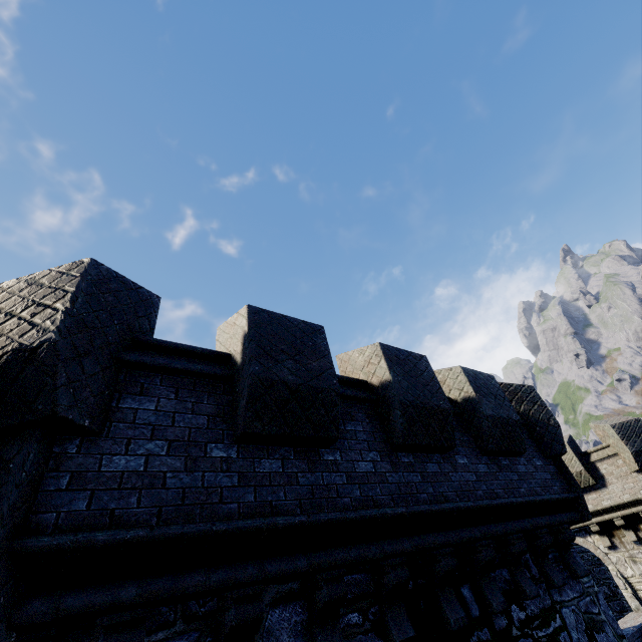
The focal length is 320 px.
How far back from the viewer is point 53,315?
301 centimetres

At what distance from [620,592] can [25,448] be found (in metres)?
28.9

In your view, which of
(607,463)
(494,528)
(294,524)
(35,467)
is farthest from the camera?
(607,463)

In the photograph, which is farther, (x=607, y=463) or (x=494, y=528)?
(x=607, y=463)

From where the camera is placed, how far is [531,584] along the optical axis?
5.32 meters

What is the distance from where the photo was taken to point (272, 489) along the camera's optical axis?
3.60 metres

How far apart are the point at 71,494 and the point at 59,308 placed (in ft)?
5.44

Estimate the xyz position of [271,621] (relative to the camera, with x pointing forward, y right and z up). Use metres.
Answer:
(3.24, -0.50, -3.04)

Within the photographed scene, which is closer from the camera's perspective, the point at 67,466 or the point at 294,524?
the point at 67,466

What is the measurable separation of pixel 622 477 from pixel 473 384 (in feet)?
41.8

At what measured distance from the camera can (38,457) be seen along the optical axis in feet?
8.60

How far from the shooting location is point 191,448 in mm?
3387

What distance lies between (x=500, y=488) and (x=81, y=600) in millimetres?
6326

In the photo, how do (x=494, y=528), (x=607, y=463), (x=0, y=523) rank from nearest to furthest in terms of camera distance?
(x=0, y=523) → (x=494, y=528) → (x=607, y=463)

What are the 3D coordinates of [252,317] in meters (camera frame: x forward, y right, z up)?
(4.40, -0.94, 0.05)

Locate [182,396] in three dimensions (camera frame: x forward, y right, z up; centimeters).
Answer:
(369, -160, -87)

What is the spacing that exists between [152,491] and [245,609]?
4.44 ft

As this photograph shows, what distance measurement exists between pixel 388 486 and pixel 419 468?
32.8 inches

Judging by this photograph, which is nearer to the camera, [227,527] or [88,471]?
[88,471]

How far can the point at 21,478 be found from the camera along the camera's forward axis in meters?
2.45

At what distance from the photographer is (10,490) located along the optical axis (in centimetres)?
238

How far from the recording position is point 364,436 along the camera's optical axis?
4.88 m

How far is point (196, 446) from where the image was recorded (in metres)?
3.43
